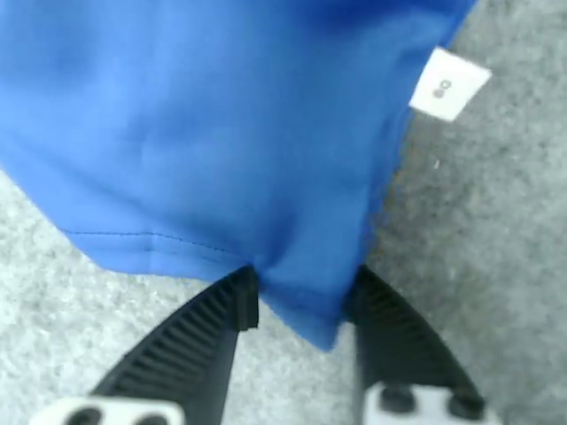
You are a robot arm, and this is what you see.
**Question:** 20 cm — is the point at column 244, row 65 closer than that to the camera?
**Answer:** Yes.

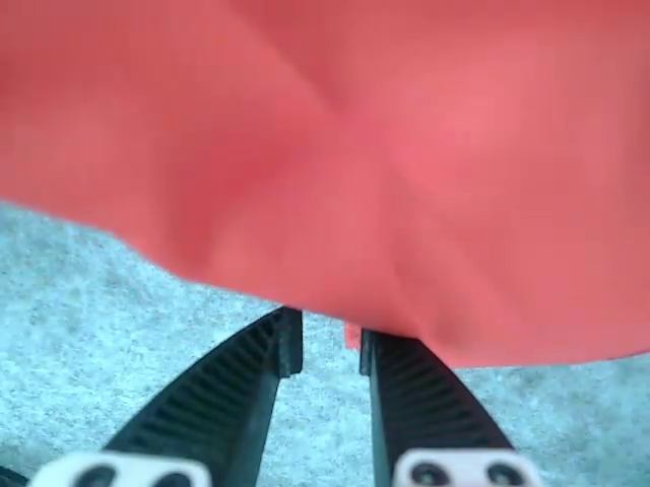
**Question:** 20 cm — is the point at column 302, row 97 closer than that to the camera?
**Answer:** Yes.

